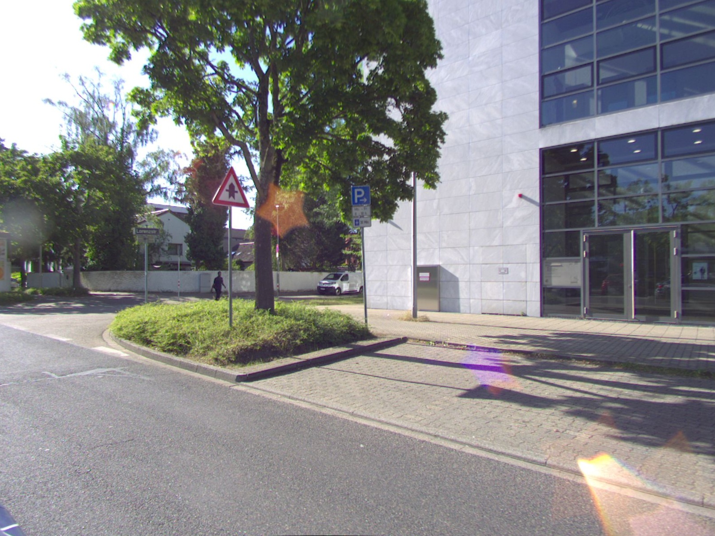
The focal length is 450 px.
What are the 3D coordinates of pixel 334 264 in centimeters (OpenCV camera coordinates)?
(-248, -40, 4687)

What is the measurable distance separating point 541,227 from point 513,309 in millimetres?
2697

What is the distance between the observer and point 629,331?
1083 centimetres

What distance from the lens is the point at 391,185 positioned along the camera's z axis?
9.18 m

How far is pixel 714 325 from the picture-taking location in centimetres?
1203

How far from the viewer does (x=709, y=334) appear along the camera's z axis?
34.2 ft

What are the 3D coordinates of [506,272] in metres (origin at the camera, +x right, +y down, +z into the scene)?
(4.91, 0.13, 15.11)

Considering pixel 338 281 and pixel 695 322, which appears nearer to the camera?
pixel 695 322

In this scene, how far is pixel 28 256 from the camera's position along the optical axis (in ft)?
115

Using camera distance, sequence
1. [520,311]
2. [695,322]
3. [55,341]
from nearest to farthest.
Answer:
[55,341] < [695,322] < [520,311]

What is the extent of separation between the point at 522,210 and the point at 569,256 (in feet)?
6.64

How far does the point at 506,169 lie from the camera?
597 inches

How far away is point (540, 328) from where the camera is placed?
38.1 feet

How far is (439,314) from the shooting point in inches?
625

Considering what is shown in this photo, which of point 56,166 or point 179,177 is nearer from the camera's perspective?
point 56,166

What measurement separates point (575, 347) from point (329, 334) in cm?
456

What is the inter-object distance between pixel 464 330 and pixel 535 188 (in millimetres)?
6236

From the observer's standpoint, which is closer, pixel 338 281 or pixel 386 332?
pixel 386 332

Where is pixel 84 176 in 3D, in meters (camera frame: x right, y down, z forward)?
(-15.96, -5.22, 25.01)

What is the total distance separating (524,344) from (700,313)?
21.6 ft

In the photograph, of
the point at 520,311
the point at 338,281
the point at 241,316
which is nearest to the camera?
the point at 241,316

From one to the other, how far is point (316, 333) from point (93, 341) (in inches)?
208

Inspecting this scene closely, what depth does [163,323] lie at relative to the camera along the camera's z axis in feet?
28.5
